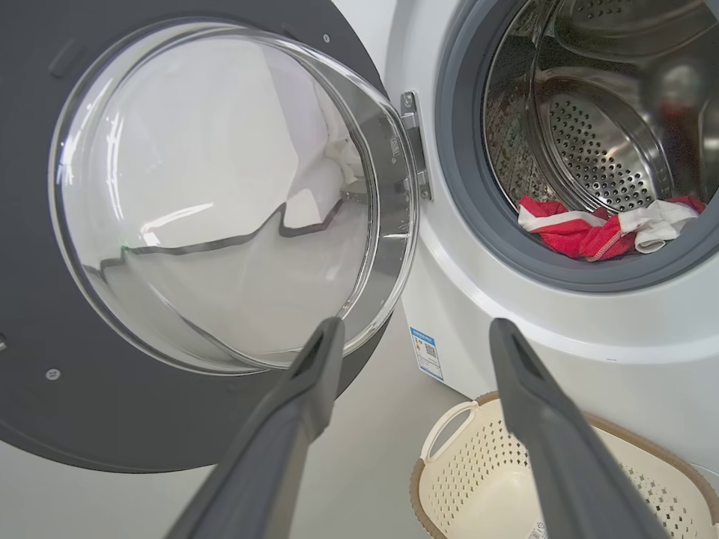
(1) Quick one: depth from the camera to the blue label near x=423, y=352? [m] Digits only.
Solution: 0.709
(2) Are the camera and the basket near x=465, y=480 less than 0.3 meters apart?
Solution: No.
